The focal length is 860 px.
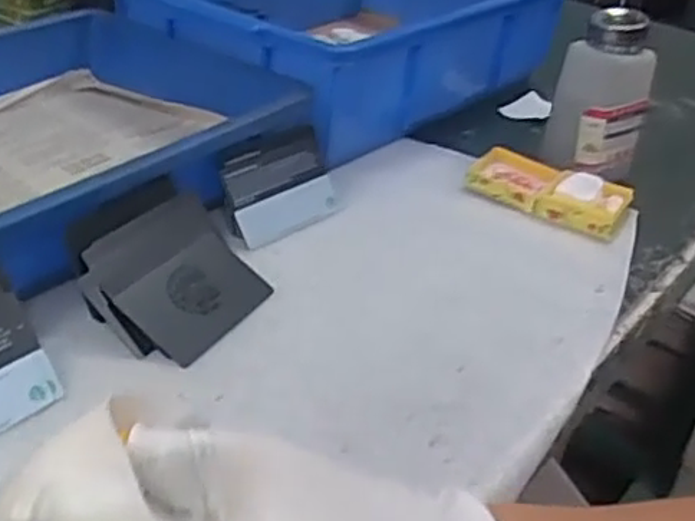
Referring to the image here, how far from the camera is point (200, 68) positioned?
62.8cm

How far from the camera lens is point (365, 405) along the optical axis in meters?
0.425

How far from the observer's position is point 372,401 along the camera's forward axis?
428 mm

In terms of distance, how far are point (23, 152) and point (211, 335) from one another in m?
0.236

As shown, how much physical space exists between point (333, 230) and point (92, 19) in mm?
283

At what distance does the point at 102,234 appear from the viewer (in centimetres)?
45.9

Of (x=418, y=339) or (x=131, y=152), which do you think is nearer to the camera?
(x=418, y=339)

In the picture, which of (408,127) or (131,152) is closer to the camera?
(131,152)

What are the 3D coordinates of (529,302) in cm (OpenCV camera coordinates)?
(10.7, 2.5, 52.3)

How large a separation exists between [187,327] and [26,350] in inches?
3.33

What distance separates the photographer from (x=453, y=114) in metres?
0.734

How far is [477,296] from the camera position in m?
0.522

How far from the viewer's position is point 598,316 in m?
0.515

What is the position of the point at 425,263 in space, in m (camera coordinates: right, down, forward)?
(0.048, 0.002, 0.548)

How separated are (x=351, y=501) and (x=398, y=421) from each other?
0.173 m

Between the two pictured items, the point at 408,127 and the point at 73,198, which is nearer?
the point at 73,198

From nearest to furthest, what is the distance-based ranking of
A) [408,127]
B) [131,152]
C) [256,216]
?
1. [256,216]
2. [131,152]
3. [408,127]

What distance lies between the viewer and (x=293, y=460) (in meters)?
0.252

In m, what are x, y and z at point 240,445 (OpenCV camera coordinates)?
(-0.032, 0.054, 0.251)

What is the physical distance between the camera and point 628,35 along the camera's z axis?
600 millimetres

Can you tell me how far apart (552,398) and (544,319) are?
0.065m

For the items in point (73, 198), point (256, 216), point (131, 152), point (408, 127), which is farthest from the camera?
point (408, 127)

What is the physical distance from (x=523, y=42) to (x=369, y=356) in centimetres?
43.9
